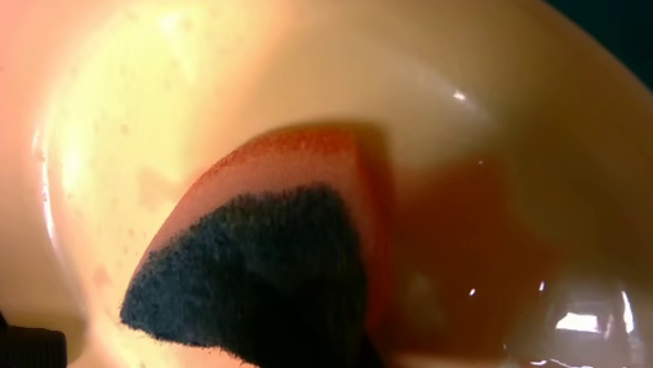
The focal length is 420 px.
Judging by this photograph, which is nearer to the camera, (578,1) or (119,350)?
(578,1)

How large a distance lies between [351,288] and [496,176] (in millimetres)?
36

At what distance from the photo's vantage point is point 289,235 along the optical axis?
3.32 inches

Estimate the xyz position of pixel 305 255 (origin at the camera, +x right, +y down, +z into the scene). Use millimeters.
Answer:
(-4, 14, 83)

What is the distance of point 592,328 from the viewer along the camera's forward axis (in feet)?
0.26

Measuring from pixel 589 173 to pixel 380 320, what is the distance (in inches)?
2.09

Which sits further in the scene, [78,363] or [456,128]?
[78,363]

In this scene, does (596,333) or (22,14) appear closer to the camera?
(596,333)

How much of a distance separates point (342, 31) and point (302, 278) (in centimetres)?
4.8

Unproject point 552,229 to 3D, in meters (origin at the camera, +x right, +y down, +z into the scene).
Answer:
(0.042, 0.008, 0.078)

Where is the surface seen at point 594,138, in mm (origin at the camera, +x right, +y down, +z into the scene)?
(44, -7, 69)

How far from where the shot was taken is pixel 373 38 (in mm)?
76

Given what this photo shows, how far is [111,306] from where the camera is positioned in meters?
0.14

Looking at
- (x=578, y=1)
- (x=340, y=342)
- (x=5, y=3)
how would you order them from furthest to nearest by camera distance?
(x=5, y=3)
(x=340, y=342)
(x=578, y=1)

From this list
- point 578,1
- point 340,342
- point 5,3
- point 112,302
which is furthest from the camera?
point 112,302

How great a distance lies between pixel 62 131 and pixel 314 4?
0.305 ft

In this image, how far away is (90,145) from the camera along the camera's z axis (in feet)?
0.40

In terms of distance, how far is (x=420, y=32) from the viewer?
2.84 inches

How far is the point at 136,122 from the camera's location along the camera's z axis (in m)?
0.11

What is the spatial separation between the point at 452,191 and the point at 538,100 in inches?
0.90

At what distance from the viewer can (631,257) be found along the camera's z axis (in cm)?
7.3

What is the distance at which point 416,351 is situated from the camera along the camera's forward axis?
0.318 ft

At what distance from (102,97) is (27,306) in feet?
0.29
